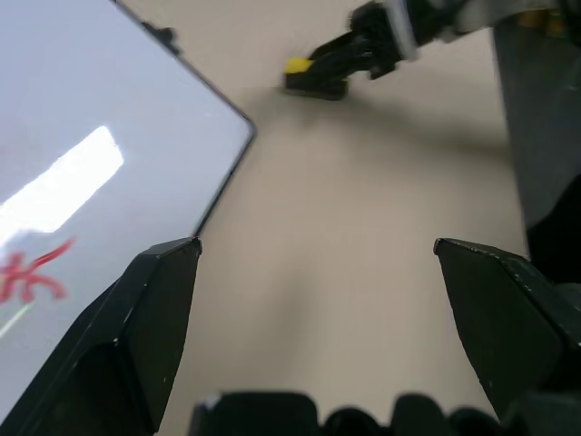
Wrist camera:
- Would the surface at [18, 357] be farther from the viewpoint than the surface at [225, 135]?
- nope
- Would the surface at [35, 307] be farther from the viewpoint than the surface at [210, 233]?
- nope
- Would the surface at [184, 310] be farther from the viewpoint than the surface at [194, 221]?
- nope
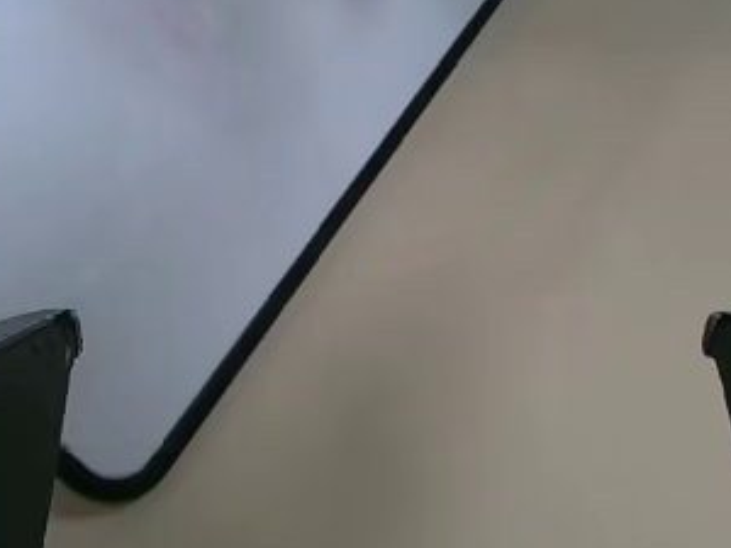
- Would the surface at [242, 71] be farther from the viewpoint than the surface at [466, 71]?
- nope
- Would the surface at [125, 47] be farther from the viewpoint than the surface at [6, 502]?
- yep
- Would the surface at [391, 132] be farther from the viewpoint than the surface at [213, 444]?
- yep
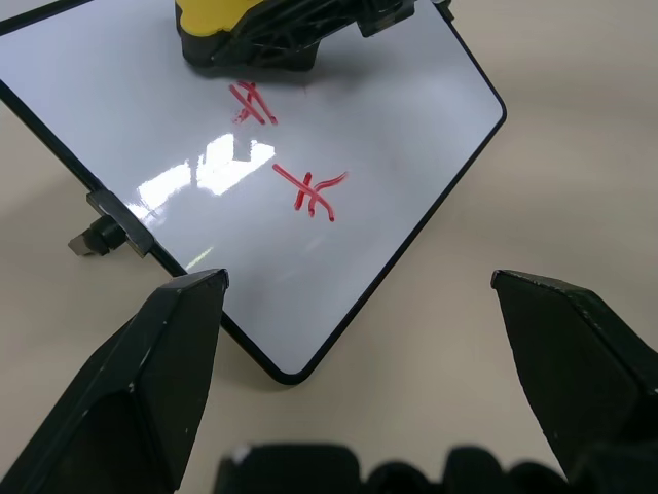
- Would the surface at [293, 303] be farther from the viewpoint than the surface at [438, 161]?
- nope
- Would the surface at [17, 101] be farther from the viewpoint than the surface at [160, 93]?
- nope
- Would the surface at [357, 280] be farther from the viewpoint than the surface at [239, 208]?
- yep
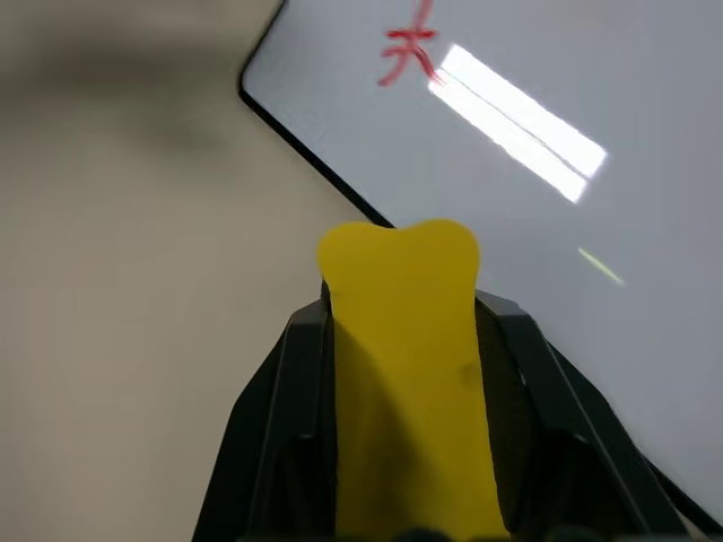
- Would the surface at [290, 416] be farther from the viewpoint than the surface at [427, 272]?
- nope
- Would the surface at [234, 470] be farther from the viewpoint than the surface at [451, 247]?
- nope
- Would the surface at [440, 298] be farther from the viewpoint than the surface at [293, 391]?
- yep
